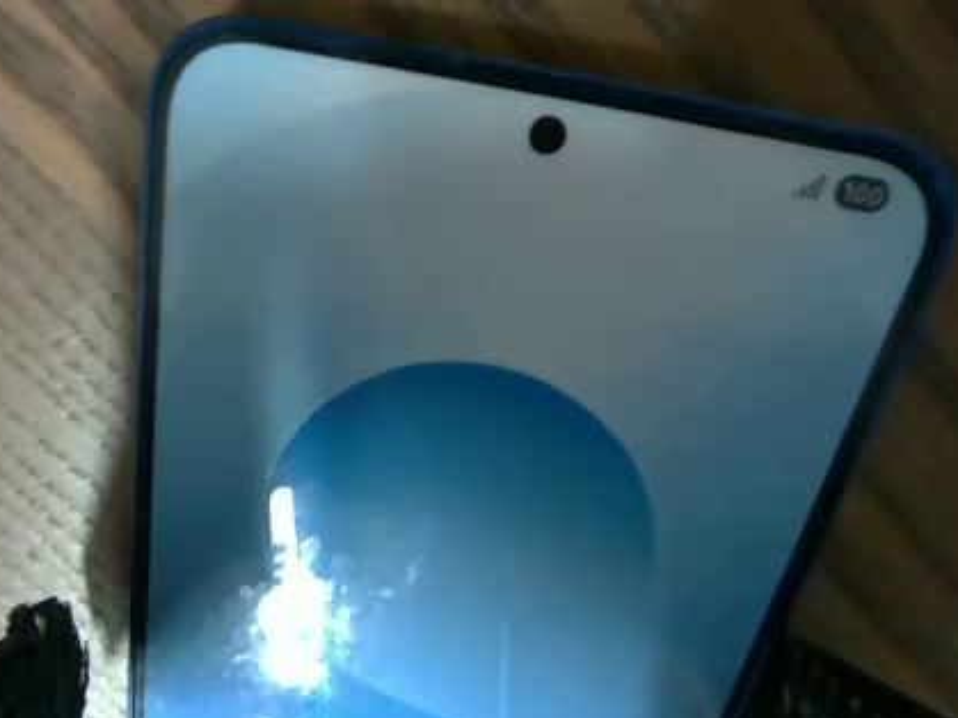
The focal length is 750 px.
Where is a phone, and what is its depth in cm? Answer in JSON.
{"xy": [538, 289], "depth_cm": 7.8}
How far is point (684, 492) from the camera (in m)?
0.084
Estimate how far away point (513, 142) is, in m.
0.074
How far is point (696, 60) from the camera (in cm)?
7.4
